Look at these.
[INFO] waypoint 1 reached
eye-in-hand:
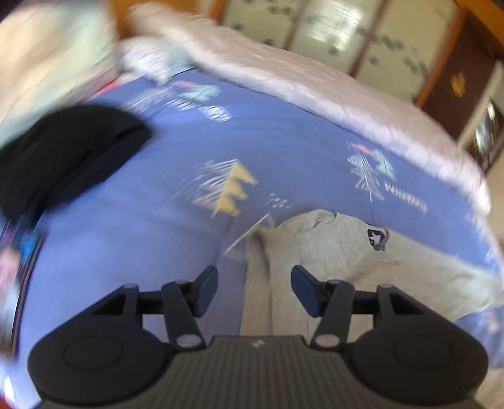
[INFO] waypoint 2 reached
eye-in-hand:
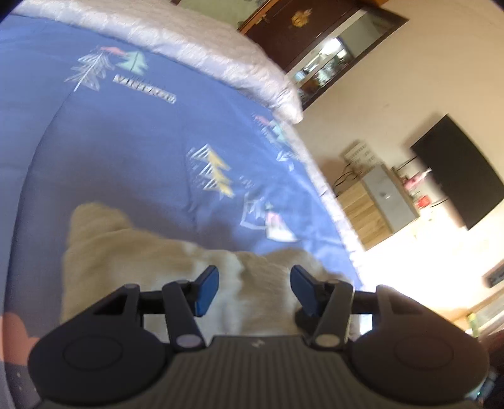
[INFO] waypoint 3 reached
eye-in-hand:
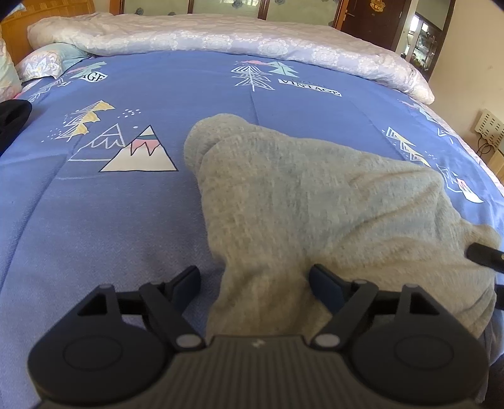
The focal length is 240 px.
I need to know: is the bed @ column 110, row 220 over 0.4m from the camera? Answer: nope
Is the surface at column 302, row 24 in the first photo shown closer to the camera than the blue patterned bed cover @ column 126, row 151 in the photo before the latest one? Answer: nope
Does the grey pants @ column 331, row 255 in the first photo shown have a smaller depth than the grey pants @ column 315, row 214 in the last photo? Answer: nope
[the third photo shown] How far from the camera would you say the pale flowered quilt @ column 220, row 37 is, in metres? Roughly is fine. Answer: 0.60m
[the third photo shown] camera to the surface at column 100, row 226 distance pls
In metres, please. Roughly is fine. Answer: 0.16m
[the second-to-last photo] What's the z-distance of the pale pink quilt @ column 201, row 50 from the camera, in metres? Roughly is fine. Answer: 0.64m
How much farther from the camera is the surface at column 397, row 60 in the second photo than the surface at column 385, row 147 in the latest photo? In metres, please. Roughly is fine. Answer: 1.11m
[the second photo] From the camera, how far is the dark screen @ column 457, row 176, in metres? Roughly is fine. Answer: 1.09m
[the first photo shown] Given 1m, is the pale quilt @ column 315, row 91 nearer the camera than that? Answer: yep
